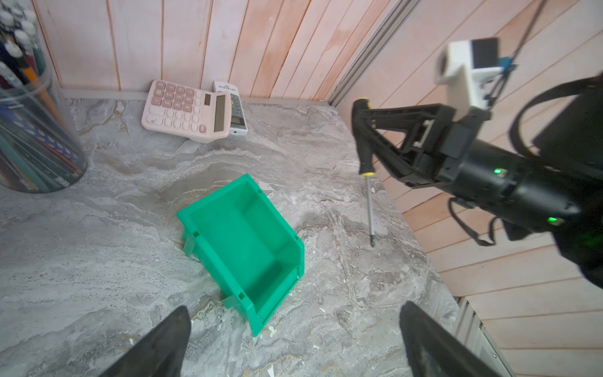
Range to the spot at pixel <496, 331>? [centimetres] 57.7 cm
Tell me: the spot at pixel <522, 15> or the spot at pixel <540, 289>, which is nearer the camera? the spot at pixel <522, 15>
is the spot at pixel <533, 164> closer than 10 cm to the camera no
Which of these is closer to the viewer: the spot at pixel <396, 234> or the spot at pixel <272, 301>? the spot at pixel <272, 301>
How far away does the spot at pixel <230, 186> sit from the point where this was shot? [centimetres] 30.2 cm
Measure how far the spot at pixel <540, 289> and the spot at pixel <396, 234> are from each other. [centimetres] 31.9 cm
